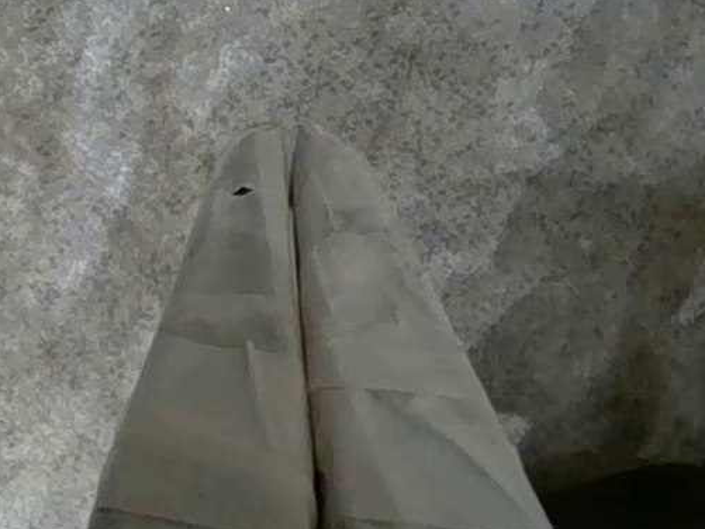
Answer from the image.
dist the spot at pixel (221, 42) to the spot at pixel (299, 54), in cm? Somewhere around 4.0 centimeters.
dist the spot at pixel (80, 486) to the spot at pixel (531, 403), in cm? Somewhere around 26.5 centimeters.
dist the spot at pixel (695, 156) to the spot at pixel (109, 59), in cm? Somewhere around 31.0 centimeters.
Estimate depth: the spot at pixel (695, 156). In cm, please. Roughly 50.5 centimeters from the viewpoint.
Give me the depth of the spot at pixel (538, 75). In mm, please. The spot at pixel (538, 75) sits about 481 millimeters away.
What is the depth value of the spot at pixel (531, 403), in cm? The spot at pixel (531, 403) sits about 54.3 centimeters away.
